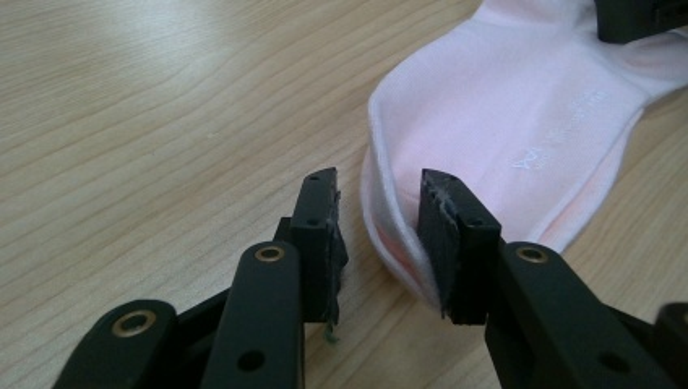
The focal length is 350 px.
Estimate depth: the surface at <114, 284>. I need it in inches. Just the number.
3.8

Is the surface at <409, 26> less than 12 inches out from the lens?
yep

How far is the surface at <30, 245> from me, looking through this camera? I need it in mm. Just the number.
100

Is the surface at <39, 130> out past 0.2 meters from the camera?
nope

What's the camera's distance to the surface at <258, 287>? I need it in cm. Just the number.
6.0

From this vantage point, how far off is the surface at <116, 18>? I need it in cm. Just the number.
14.6

